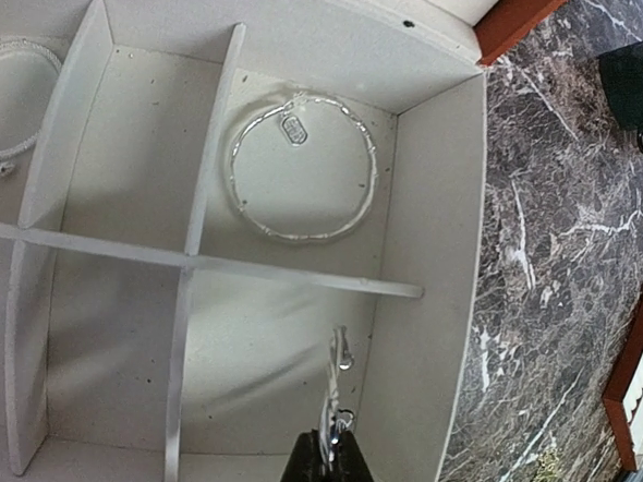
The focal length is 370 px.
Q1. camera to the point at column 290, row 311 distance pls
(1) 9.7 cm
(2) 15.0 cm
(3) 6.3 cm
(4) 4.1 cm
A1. (2) 15.0 cm

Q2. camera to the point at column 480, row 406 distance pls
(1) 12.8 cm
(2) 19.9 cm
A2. (2) 19.9 cm

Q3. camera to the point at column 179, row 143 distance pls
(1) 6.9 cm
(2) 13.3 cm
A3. (2) 13.3 cm

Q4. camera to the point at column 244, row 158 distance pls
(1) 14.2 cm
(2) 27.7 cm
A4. (1) 14.2 cm

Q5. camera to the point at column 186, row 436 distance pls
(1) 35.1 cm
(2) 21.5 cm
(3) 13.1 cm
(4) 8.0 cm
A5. (3) 13.1 cm

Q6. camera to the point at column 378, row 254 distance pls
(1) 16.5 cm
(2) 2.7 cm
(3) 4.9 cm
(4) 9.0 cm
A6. (1) 16.5 cm

